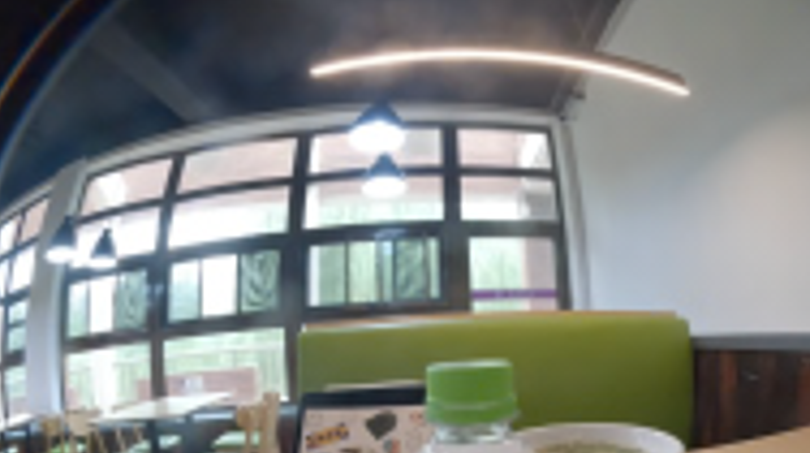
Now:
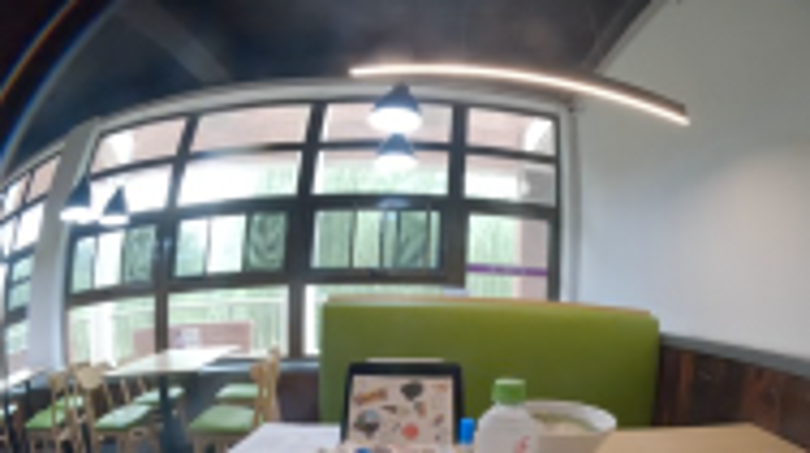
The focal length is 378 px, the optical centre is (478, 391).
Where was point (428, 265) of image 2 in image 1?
[430, 295]
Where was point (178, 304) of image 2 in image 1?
[179, 351]
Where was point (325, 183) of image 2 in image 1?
[317, 217]
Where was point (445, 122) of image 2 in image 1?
[435, 145]
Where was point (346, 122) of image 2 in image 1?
[336, 154]
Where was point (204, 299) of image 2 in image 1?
[204, 345]
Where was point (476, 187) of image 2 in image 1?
[473, 210]
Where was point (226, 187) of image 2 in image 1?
[216, 228]
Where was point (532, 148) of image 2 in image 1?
[528, 165]
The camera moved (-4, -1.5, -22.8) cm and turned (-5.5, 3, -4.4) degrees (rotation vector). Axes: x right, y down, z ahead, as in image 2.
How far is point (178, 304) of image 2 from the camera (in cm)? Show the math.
Same point in image 1: (179, 351)
Lens distortion: too large to triangulate
Estimated depth ~ 249.6 cm
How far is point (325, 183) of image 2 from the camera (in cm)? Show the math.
Same point in image 1: (317, 217)
Lens distortion: too large to triangulate
Estimated depth ~ 275.1 cm
